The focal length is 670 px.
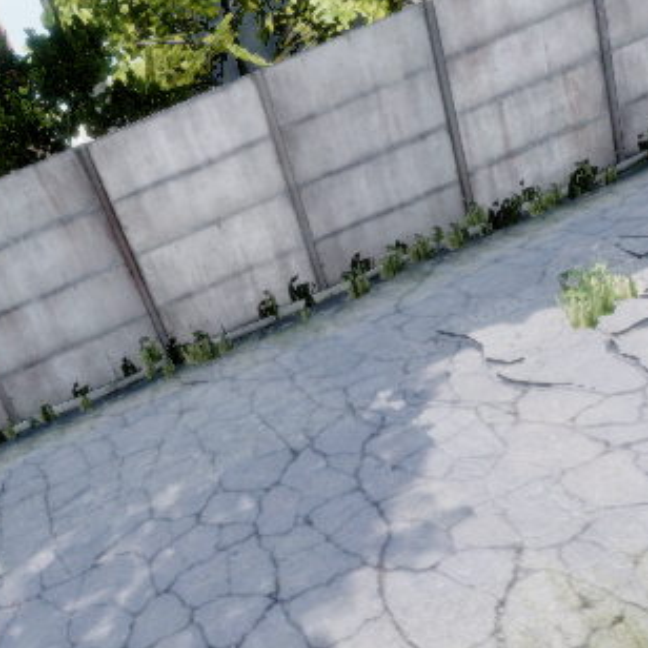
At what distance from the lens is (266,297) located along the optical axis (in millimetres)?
11785

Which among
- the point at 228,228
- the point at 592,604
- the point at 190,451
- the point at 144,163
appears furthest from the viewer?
the point at 228,228

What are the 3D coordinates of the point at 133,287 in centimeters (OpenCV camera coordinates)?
(-320, -60, 1099)

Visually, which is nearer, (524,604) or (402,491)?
(524,604)

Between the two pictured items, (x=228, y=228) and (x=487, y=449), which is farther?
(x=228, y=228)

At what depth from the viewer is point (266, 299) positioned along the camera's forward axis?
38.4 ft

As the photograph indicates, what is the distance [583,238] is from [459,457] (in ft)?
16.6

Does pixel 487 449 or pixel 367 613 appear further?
pixel 487 449

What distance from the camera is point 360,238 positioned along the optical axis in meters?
12.1

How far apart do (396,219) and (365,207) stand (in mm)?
639

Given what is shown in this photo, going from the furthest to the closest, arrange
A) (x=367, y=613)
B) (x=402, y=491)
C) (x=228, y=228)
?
(x=228, y=228) > (x=402, y=491) > (x=367, y=613)

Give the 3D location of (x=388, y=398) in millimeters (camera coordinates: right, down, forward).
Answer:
(670, 860, 7678)

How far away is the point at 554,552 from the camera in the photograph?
190 inches

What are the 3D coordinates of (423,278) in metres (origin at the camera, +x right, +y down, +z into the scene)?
(1.48, -0.65, 11.14)

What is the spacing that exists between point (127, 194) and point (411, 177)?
15.8 feet

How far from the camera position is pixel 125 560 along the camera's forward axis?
6.10m

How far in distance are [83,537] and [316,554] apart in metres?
2.84

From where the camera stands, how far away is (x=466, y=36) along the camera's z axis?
1202cm

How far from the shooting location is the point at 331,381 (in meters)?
8.56

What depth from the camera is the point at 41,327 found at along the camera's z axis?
417 inches

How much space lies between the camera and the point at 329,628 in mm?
4642

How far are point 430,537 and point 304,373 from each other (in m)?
4.06

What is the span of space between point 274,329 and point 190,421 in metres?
2.89
